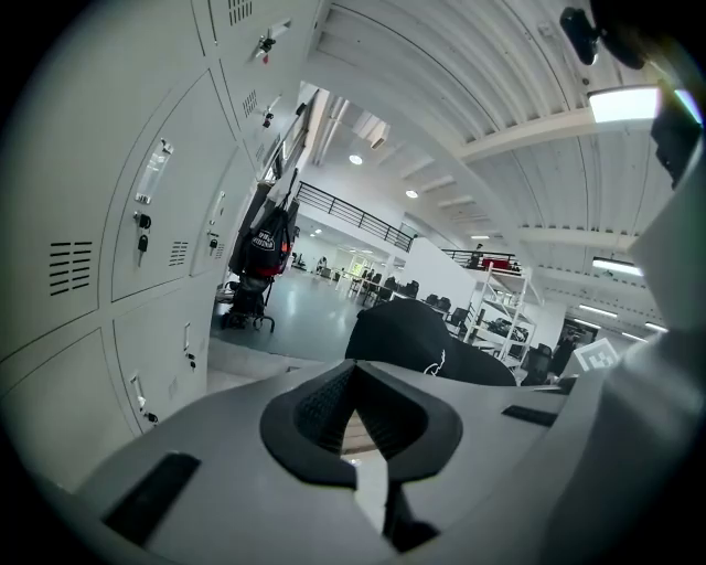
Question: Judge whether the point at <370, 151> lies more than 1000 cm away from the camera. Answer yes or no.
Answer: No

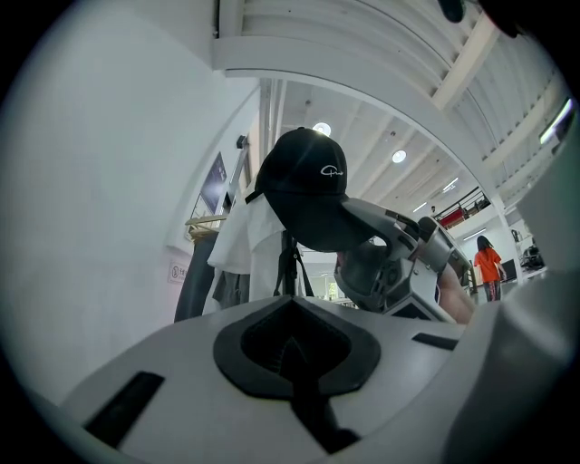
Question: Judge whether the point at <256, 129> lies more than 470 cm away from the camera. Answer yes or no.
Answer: No

